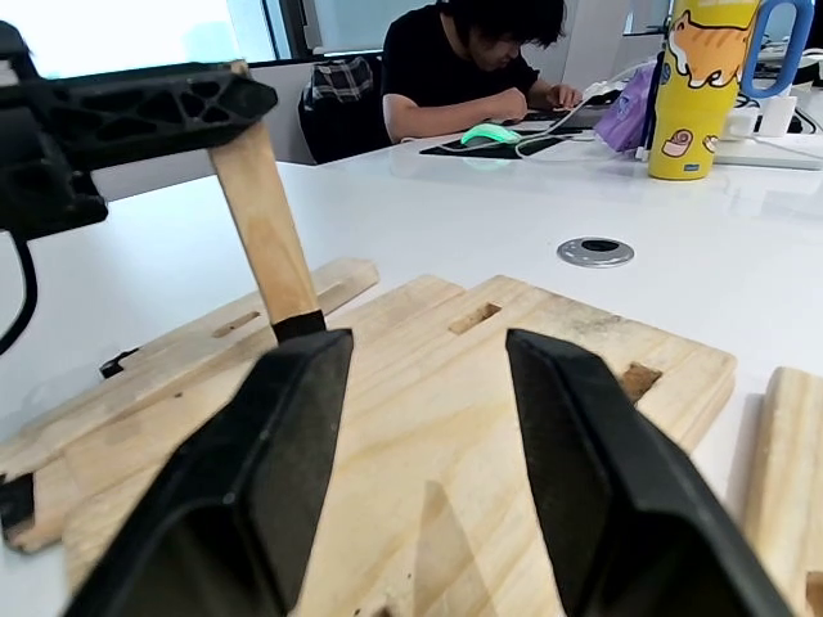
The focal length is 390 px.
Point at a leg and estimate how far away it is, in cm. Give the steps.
Position in the image: (266, 232)
Endpoints: (244, 243), (293, 225)
Size in pixels = √((293 - 244)² + (243 - 225)²) = 52 px
True size ≈ 2.4 cm
Distance from the camera = focal length × true size / size in pixels = 390 × 2.4 / 52 = 18.0 cm
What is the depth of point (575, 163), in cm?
60.0
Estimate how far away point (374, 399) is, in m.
0.172
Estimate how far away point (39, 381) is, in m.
0.243
